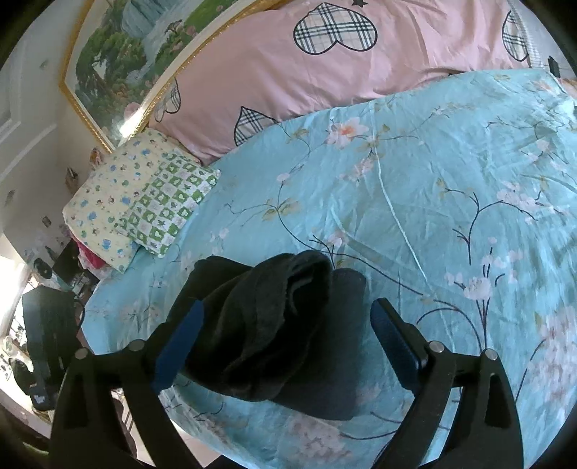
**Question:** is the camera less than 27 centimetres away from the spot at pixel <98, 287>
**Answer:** No

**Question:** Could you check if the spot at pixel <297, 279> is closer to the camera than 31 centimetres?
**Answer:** Yes

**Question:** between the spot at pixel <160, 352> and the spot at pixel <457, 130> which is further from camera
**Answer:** spot at pixel <457, 130>

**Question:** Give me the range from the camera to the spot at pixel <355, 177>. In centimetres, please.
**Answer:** 32.8

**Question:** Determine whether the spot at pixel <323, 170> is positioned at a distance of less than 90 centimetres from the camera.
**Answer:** Yes

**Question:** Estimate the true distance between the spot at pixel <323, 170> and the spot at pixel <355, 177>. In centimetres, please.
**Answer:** 8.3

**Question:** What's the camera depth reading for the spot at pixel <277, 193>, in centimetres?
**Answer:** 42.6

